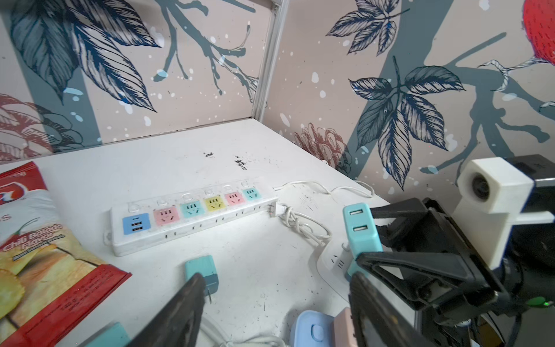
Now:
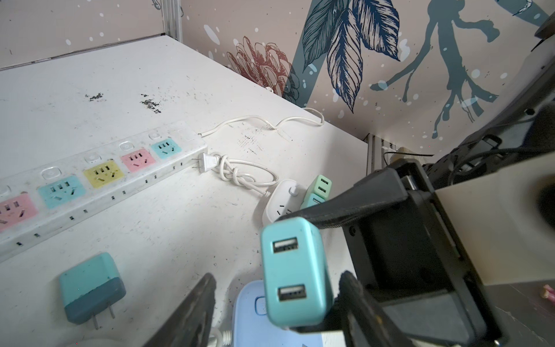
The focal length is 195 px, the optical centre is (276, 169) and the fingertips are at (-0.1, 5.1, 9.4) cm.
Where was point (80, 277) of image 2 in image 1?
[197, 266]
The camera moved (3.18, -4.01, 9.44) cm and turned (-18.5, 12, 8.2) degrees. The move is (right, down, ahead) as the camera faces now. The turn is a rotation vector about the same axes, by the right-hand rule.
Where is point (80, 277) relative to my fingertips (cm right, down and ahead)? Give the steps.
Same point in image 1: (197, 266)
Lens distortion: small
Corrected for the turn = (197, 266) rotated by (18.5, -12, -8.2) degrees = (167, 215)
Parallax in x = 167 - 80 = 87 px
Pixels from centre = 167 - 276 = -109 px
Depth = (focal length * move right - pixels from centre * move ahead) / parallax = (195 * 3.18 - (-109) * 9.44) / 87 = (620.1 - (-1028.96)) / 87 = 1649.06 / 87 = 19.0 cm
Right of the camera: about -19.2 cm
Down from the camera: about 9.9 cm
From the fingertips = (right, down, depth) - fingertips = (-19.2, 9.9, 19.0) - (-0.1, 5.1, 9.4) = (-19.1, 4.8, 9.6) cm
Between the fingers? no
